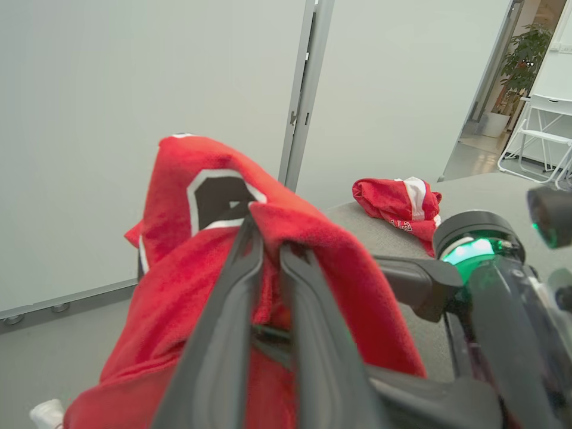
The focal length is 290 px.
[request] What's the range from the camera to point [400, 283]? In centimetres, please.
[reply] Looks like 14.4 centimetres.
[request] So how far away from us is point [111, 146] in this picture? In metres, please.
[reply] About 0.588 metres.
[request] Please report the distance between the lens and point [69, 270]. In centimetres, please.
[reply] That's 63.8 centimetres.
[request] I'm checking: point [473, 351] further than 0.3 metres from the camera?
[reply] Nope
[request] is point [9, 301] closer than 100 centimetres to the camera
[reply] Yep
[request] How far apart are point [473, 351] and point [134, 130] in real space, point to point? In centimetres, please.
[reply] Close to 67.0 centimetres.
